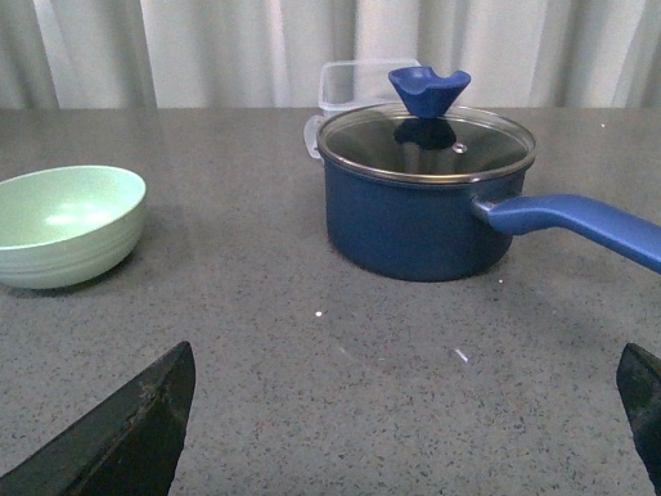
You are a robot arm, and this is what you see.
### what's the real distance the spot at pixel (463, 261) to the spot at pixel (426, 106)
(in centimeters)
Around 11.7 centimeters.

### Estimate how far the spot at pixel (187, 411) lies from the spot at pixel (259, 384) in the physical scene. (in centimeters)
~20.9 centimeters

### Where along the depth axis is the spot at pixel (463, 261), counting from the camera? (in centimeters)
I'd say 37.0 centimeters.

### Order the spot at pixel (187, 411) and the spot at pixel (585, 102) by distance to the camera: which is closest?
The closer one is the spot at pixel (187, 411).

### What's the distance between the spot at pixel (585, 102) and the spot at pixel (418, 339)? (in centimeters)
I get 62.8 centimeters.

